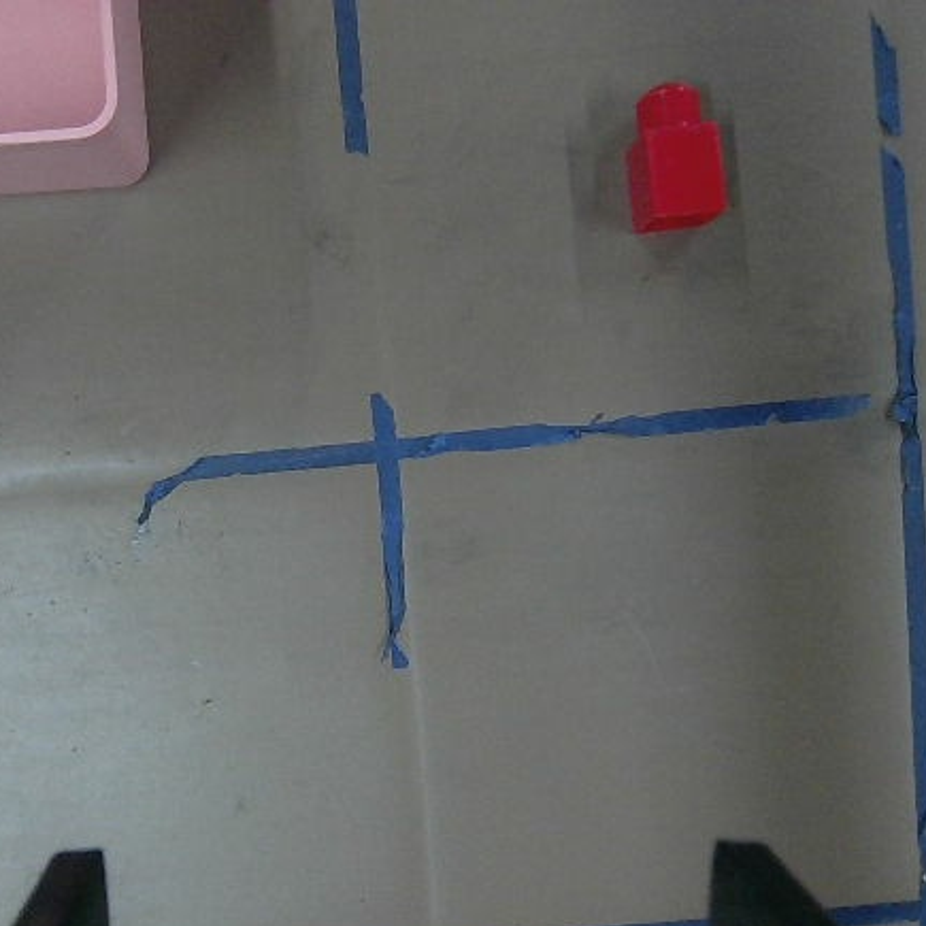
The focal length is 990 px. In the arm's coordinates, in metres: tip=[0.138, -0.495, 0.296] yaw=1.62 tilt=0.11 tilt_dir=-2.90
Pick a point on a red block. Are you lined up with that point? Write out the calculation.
Red block: pixel (678, 158)
Spot straight below the gripper: (373, 631)
Error right in the picture: about 0.132 m
Error up in the picture: about 0.201 m
Picture right, in the arm's axes = (cos(yaw), sin(yaw)) = (cos(1.62), sin(1.62)) = (-0.049, 0.999)
Picture up, in the arm's axes = (-sin(yaw), cos(yaw)) = (-0.999, -0.049)
Move = error right * picture right + error up * picture up = 0.132 * (-0.049, 0.999) + 0.201 * (-0.999, -0.049) = (-0.207, 0.122) m
New position = tip + move = (0.138, -0.495) + (-0.207, 0.122) = (-0.069, -0.373) m
Distance to move = sqrt((-0.207)^2 + 0.122^2) = 0.240 m
Lined up (within 0.02 m)? 0.240 >= 0.02, so no
